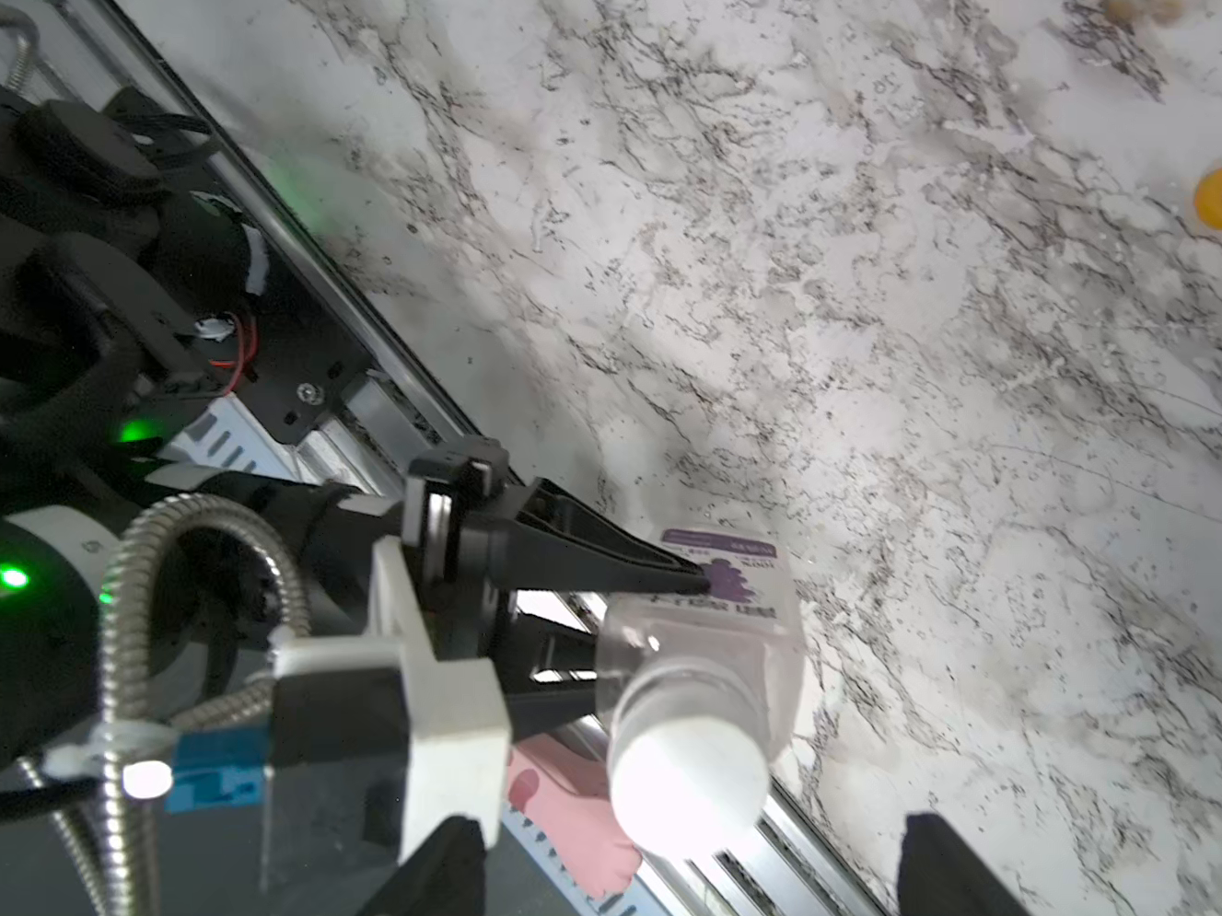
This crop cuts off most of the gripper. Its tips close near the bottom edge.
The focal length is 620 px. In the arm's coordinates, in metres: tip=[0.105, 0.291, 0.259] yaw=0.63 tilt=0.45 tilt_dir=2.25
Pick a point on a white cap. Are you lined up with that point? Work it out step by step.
White cap: at (690, 778)
Going straight down, the gripper lands at: (710, 736)
Offset right in the picture: about -0.004 m
Offset up in the picture: about -0.009 m
Picture right, in the arm's axes = (cos(yaw), sin(yaw)) = (cos(0.63), sin(0.63)) = (0.808, 0.589)
Picture up, in the arm's axes = (-sin(yaw), cos(yaw)) = (-0.589, 0.808)
Move = offset right * picture right + offset up * picture up = -0.004 * (0.808, 0.589) + (-0.009) * (-0.589, 0.808) = (0.002, -0.010) m
Target = tip + move = (0.105, 0.291) + (0.002, -0.010) = (0.107, 0.281) m
Distance to move = sqrt(0.002^2 + (-0.010)^2) = 0.010 m
Lined up (within 0.02 m)? 0.010 < 0.02, so yes
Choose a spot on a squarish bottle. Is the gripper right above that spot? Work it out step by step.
Squarish bottle: at (678, 666)
Going straight down, the gripper lands at: (710, 736)
Offset right in the picture: about -0.008 m
Offset up in the picture: about 0.011 m
Picture right, in the arm's axes = (cos(yaw), sin(yaw)) = (cos(0.63), sin(0.63)) = (0.808, 0.589)
Picture up, in the arm's axes = (-sin(yaw), cos(yaw)) = (-0.589, 0.808)
Move = offset right * picture right + offset up * picture up = -0.008 * (0.808, 0.589) + 0.011 * (-0.589, 0.808) = (-0.013, 0.004) m
Target = tip + move = (0.105, 0.291) + (-0.013, 0.004) = (0.092, 0.295) m
Distance to move = sqrt((-0.013)^2 + 0.004^2) = 0.014 m
Lined up (within 0.02 m)? 0.014 < 0.02, so yes
